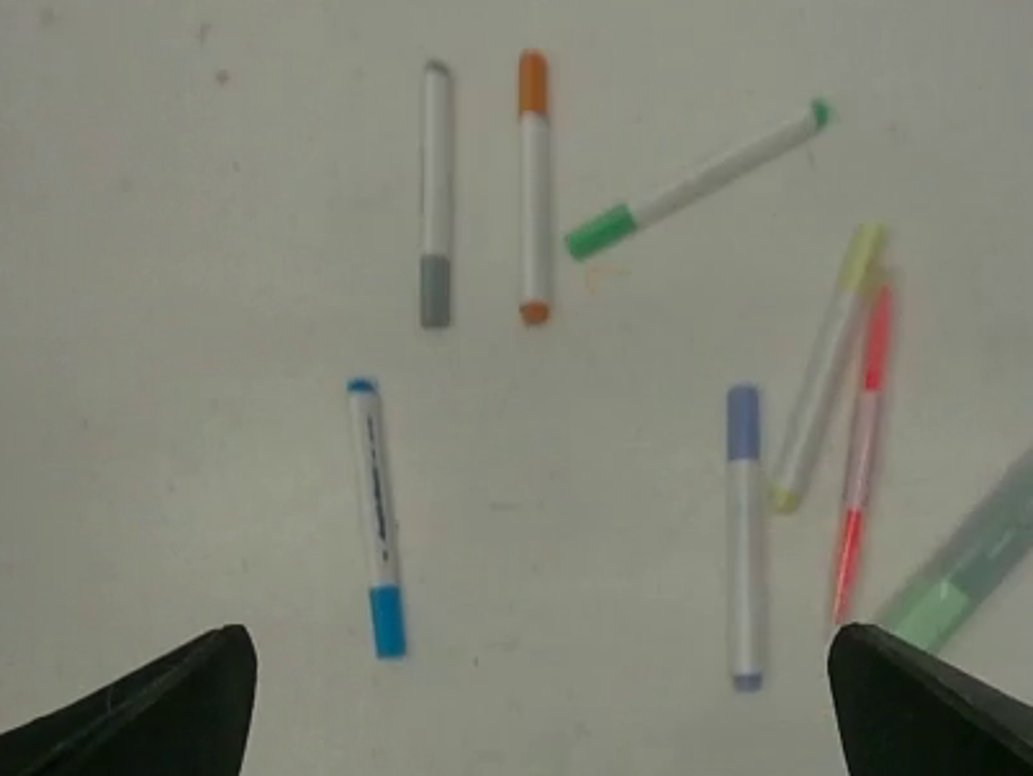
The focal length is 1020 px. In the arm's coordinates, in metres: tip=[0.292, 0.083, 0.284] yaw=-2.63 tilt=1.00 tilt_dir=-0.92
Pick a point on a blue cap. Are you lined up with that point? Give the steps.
Blue cap: at (743, 435)
Where the gripper would land, going straight down: (687, 592)
Error right in the image ≈ 0.025 m
Error up in the image ≈ 0.064 m
Image right, in the arm's axes = (cos(yaw), sin(yaw)) = (cos(-2.63), sin(-2.63)) = (-0.872, -0.490)
Image up, in the arm's axes = (-sin(yaw), cos(yaw)) = (0.490, -0.872)
Move = error right × image right + error up × image up = 0.025 × (-0.872, -0.490) + 0.064 × (0.490, -0.872) = (0.010, -0.068) m
Goal = tip + move = (0.292, 0.083) + (0.010, -0.068) = (0.302, 0.015) m
Distance to move = √(0.010² + (-0.068)²) = 0.069 m
Lined up (within 0.02 m)? 0.069 ≥ 0.02, so no
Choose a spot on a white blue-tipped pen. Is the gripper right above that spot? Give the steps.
White blue-tipped pen: at (379, 517)
Where the gripper would land, going straight down: (687, 592)
Error right in the image ≈ -0.133 m
Error up in the image ≈ 0.033 m
Image right, in the arm's axes = (cos(yaw), sin(yaw)) = (cos(-2.63), sin(-2.63)) = (-0.872, -0.490)
Image up, in the arm's axes = (-sin(yaw), cos(yaw)) = (0.490, -0.872)
Move = error right × image right + error up × image up = -0.133 × (-0.872, -0.490) + 0.033 × (0.490, -0.872) = (0.132, 0.036) m
Goal = tip + move = (0.292, 0.083) + (0.132, 0.036) = (0.424, 0.119) m
Distance to move = √(0.132² + 0.036²) = 0.137 m
Lined up (within 0.02 m)? 0.137 ≥ 0.02, so no
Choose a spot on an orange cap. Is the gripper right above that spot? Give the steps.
Orange cap: at (533, 68)
Where the gripper would land, going straight down: (687, 592)
Error right in the image ≈ -0.064 m
Error up in the image ≈ 0.235 m
Image right, in the arm's axes = (cos(yaw), sin(yaw)) = (cos(-2.63), sin(-2.63)) = (-0.872, -0.490)
Image up, in the arm's axes = (-sin(yaw), cos(yaw)) = (0.490, -0.872)
Move = error right × image right + error up × image up = -0.064 × (-0.872, -0.490) + 0.235 × (0.490, -0.872) = (0.171, -0.174) m
Goal = tip + move = (0.292, 0.083) + (0.171, -0.174) = (0.463, -0.091) m
Distance to move = √(0.171² + (-0.174)²) = 0.244 m
Lined up (within 0.02 m)? 0.244 ≥ 0.02, so no
